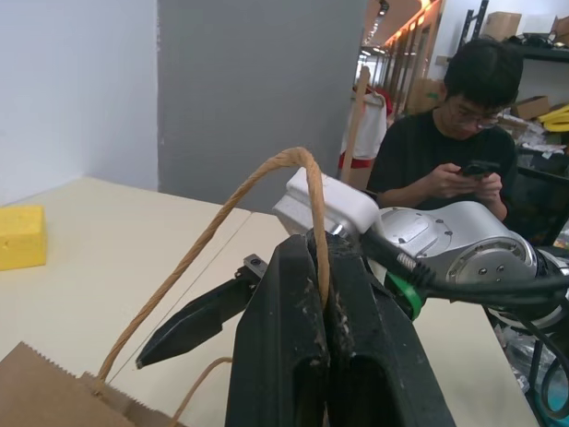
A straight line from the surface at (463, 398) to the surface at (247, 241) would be 36 centimeters long.
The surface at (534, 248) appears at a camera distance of 25 centimeters.
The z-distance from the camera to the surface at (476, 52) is 84 centimeters.
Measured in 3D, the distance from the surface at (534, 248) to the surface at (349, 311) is 25 centimeters.
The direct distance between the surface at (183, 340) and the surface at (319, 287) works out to 13 centimeters.
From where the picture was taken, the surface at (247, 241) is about 58 centimeters away.
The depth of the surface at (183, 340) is 18 centimeters.
